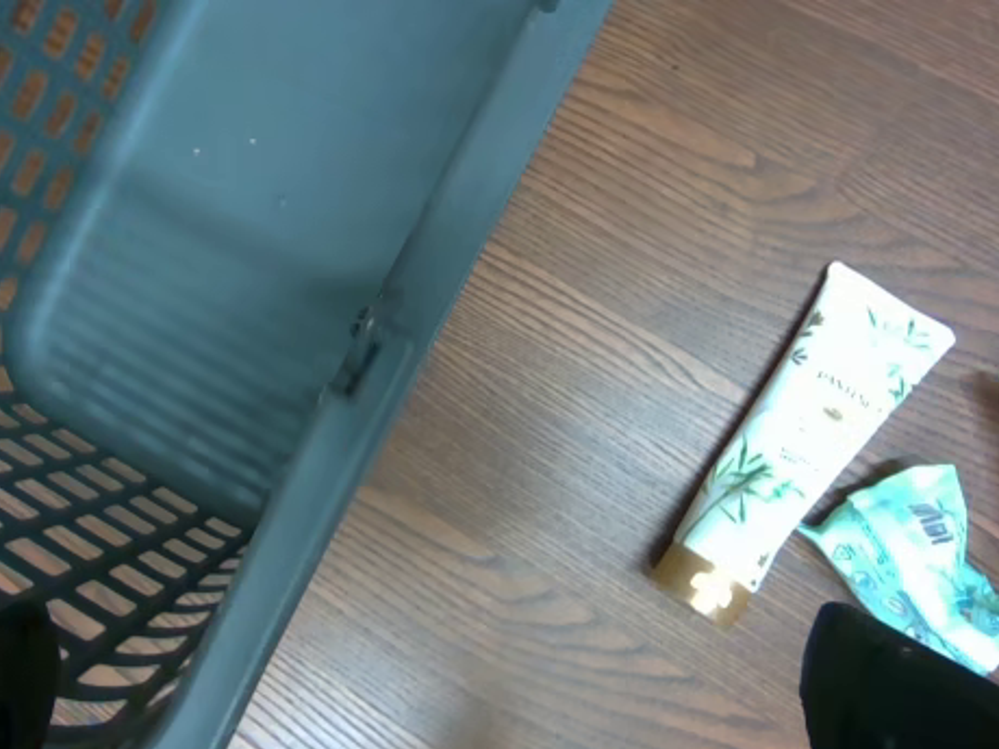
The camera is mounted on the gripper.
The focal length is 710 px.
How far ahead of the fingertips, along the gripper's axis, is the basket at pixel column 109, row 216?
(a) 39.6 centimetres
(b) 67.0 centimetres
(a)
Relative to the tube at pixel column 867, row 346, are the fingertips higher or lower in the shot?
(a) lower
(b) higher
(a)
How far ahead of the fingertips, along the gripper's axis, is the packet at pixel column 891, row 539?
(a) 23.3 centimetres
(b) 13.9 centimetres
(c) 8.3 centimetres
(a)
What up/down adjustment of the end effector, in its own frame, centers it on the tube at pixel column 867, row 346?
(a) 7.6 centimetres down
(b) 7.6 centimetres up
(a)
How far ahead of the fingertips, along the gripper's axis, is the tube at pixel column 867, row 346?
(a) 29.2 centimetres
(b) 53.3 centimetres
(a)
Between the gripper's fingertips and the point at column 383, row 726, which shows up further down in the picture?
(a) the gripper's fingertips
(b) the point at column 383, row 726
(b)
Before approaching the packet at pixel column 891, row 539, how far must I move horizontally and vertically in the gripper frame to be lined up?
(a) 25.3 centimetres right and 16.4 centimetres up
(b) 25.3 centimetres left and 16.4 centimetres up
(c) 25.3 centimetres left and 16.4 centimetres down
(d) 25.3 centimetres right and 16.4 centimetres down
(d)
